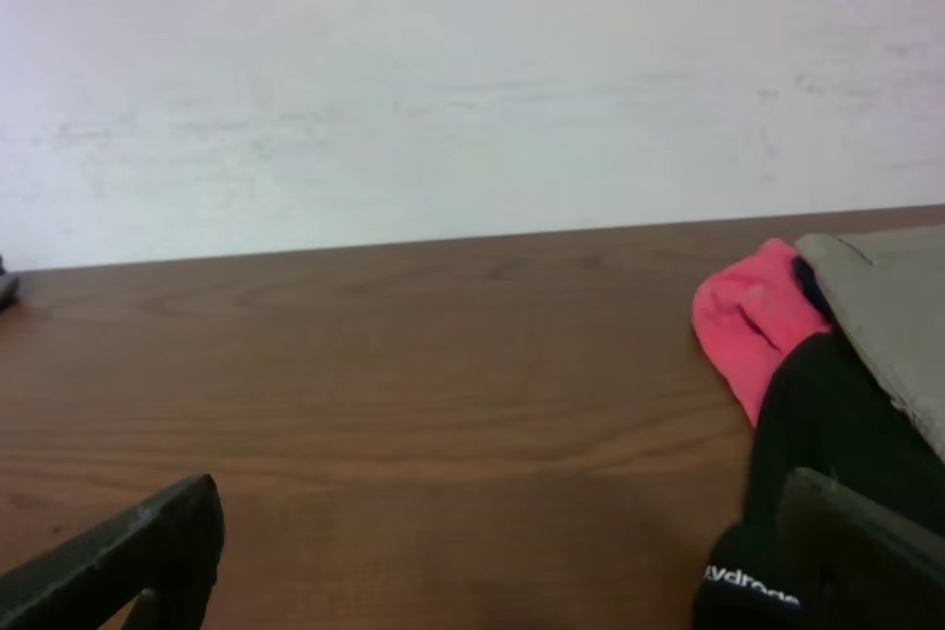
Figure out the three-component gripper-frame offset to the white logo. Roughly is fine.
104 millimetres to the right; 141 millimetres down; 109 millimetres forward
What's the left-right separation from the fingertips to the black garment located at (833,429)? Roughly is fine.
185 millimetres to the right
How far off is the black garment located at (833,429) from whoever took this picture? Roughly is fine.
approx. 311 millimetres
